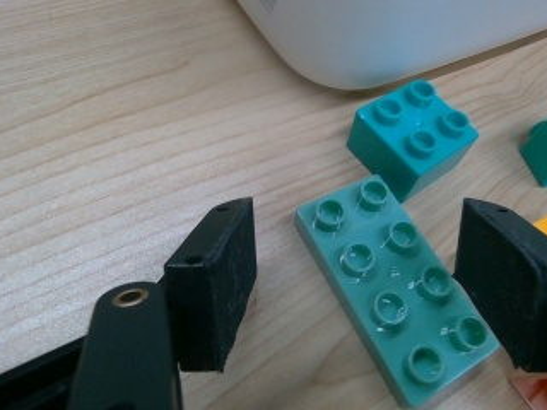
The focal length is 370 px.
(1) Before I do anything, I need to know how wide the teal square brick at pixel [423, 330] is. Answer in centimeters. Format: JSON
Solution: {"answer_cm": 3.1}
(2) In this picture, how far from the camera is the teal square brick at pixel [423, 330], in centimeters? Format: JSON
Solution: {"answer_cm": 10.1}
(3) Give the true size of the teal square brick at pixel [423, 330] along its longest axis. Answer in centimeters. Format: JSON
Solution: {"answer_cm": 6.1}
